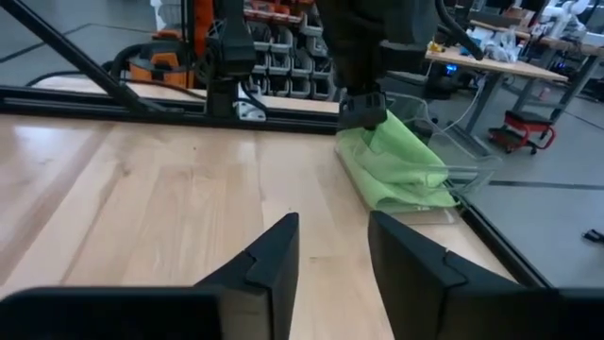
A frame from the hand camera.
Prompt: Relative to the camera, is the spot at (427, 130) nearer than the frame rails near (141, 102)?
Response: No

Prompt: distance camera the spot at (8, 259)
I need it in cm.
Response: 28.6 centimetres.

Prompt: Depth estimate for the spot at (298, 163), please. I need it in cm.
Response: That's 51.3 centimetres.

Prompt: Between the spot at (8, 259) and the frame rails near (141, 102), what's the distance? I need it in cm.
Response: About 31.5 centimetres.

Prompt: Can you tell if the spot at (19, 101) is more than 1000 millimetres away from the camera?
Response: No

